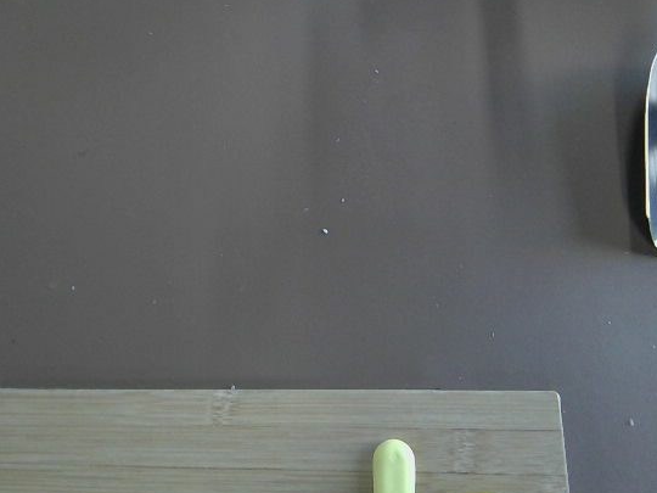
* **point (217, 293) depth from viewpoint:** 35.7 cm.
* **point (410, 56) depth from viewpoint:** 38.9 cm.
* **point (302, 157) depth from viewpoint:** 37.6 cm.
* **point (309, 340) depth from viewpoint:** 34.4 cm.
* **point (229, 169) depth from viewpoint:** 37.9 cm.
* **point (158, 293) depth from viewpoint:** 36.0 cm.
* **depth at point (252, 234):** 36.5 cm.
